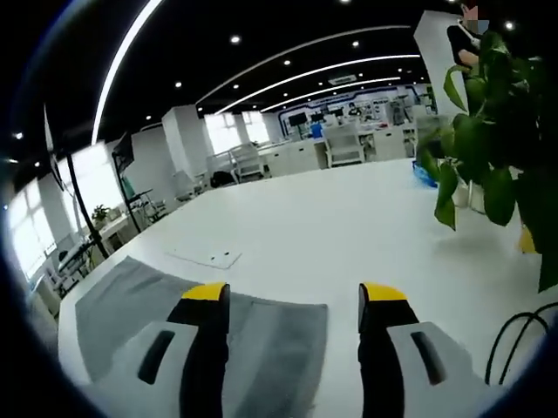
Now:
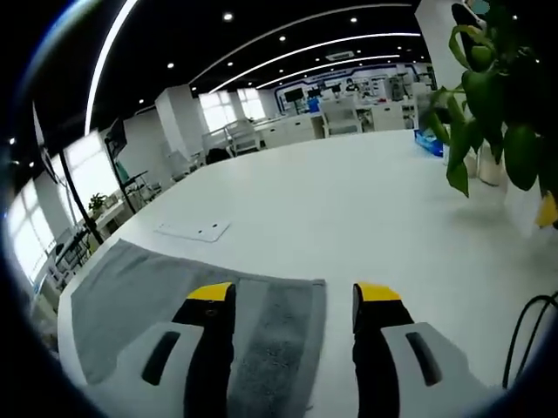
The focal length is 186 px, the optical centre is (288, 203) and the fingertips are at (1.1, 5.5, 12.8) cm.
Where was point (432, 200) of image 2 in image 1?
[425, 230]
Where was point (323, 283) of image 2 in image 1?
[326, 307]
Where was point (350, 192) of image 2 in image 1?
[350, 225]
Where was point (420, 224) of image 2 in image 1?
[412, 254]
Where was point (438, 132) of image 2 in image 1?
[431, 170]
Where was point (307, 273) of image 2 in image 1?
[311, 298]
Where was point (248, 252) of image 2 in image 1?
[259, 279]
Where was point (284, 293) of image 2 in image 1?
[292, 315]
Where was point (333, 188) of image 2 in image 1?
[335, 222]
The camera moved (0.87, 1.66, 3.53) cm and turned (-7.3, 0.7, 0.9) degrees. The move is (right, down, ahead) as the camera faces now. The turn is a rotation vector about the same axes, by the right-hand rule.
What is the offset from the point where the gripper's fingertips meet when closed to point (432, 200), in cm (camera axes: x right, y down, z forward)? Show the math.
Match in image 1: (425, 230)
Lens distortion: too large to triangulate
Depth ≈ 21.2 cm
Right of the camera ≈ 21.4 cm
Down from the camera ≈ -0.4 cm
Offset = (right, down, depth) − fingertips = (21.4, -0.4, 21.2) − (1.1, 5.5, 12.8) = (20.3, -5.9, 8.4) cm
Between the fingers? no
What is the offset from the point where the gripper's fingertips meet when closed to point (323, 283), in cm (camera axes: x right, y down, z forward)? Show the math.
Match in image 1: (326, 307)
Lens distortion: too large to triangulate
Depth ≈ 16.8 cm
Right of the camera ≈ 3.5 cm
Down from the camera ≈ 7.9 cm
Offset = (right, down, depth) − fingertips = (3.5, 7.9, 16.8) − (1.1, 5.5, 12.8) = (2.4, 2.4, 4.0) cm
Between the fingers? no
